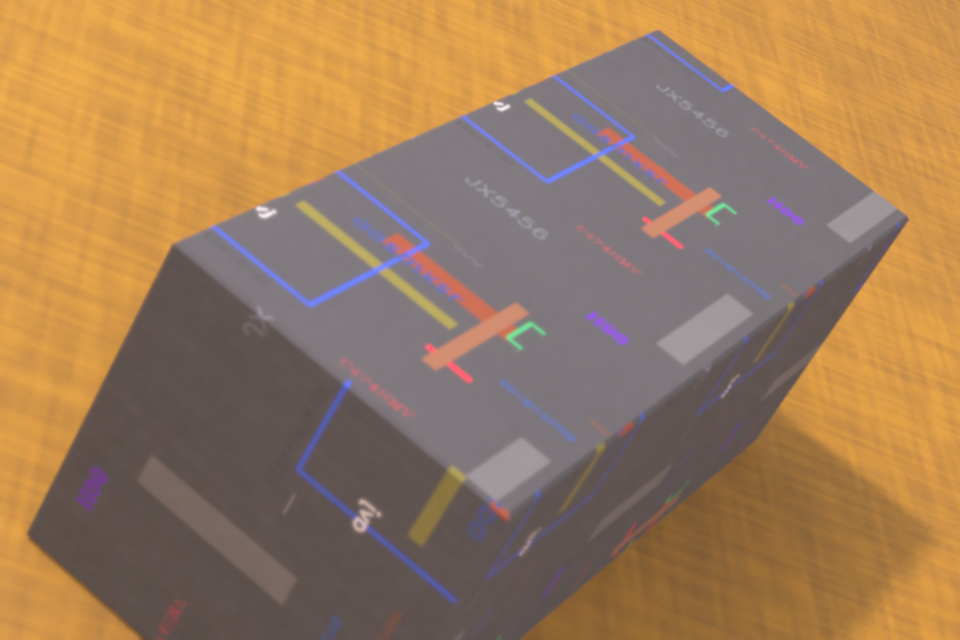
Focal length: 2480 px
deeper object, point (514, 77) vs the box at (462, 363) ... point (514, 77)
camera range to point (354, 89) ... 652 mm
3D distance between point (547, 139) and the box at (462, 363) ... 95 mm
